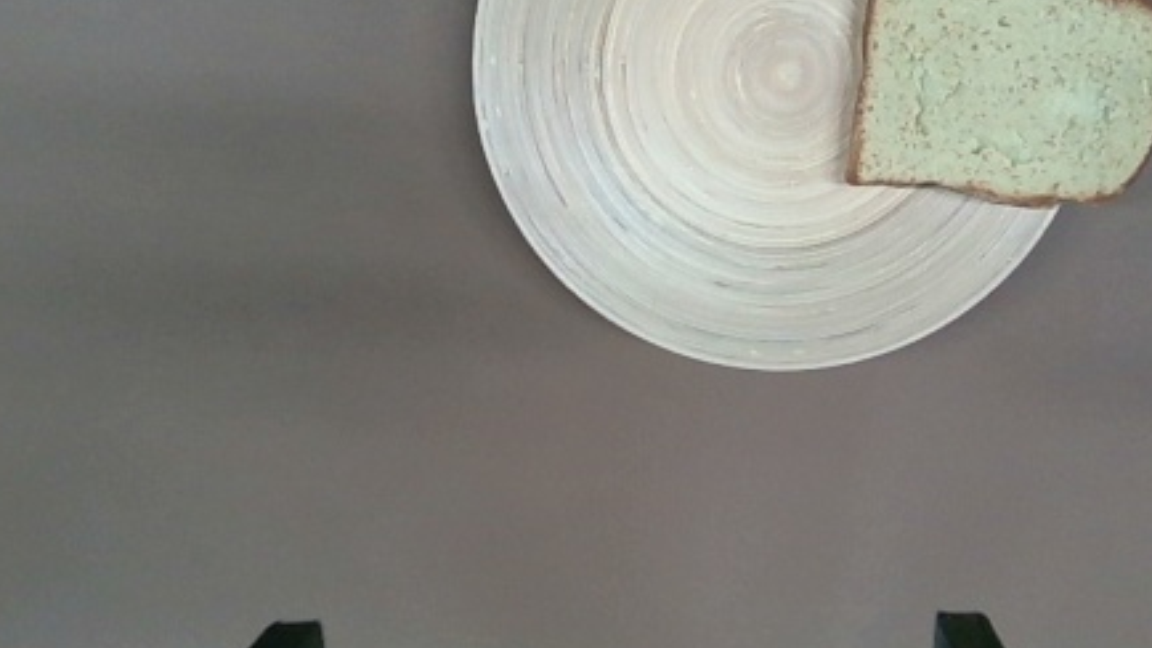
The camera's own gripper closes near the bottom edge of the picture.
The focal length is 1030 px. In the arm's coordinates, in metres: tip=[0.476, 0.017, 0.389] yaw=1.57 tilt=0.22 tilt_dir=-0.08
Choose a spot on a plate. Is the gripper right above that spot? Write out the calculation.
Plate: pixel (720, 81)
Spot straight below the gripper: (692, 144)
Error right in the picture ≈ 0.015 m
Error up in the picture ≈ 0.033 m
Picture right, in the arm's axes = (cos(yaw), sin(yaw)) = (cos(1.57), sin(1.57)) = (0.001, 1.000)
Picture up, in the arm's axes = (-sin(yaw), cos(yaw)) = (-1.000, 0.001)
Move = error right · picture right + error up · picture up = 0.015 · (0.001, 1.000) + 0.033 · (-1.000, 0.001) = (-0.033, 0.015) m
Goal = tip + move = (0.476, 0.017) + (-0.033, 0.015) = (0.443, 0.032) m
Length of the move = √((-0.033)² + 0.015²) = 0.036 m
Lined up (within 0.02 m)? 0.036 ≥ 0.02, so no
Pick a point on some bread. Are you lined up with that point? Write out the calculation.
Bread: pixel (1004, 86)
Spot straight below the gripper: (692, 144)
Error right in the picture ≈ 0.149 m
Error up in the picture ≈ 0.034 m
Picture right, in the arm's axes = (cos(yaw), sin(yaw)) = (cos(1.57), sin(1.57)) = (0.001, 1.000)
Picture up, in the arm's axes = (-sin(yaw), cos(yaw)) = (-1.000, 0.001)
Move = error right · picture right + error up · picture up = 0.149 · (0.001, 1.000) + 0.034 · (-1.000, 0.001) = (-0.034, 0.149) m
Goal = tip + move = (0.476, 0.017) + (-0.034, 0.149) = (0.442, 0.166) m
Length of the move = √((-0.034)² + 0.149²) = 0.153 m
Lined up (within 0.02 m)? 0.153 ≥ 0.02, so no
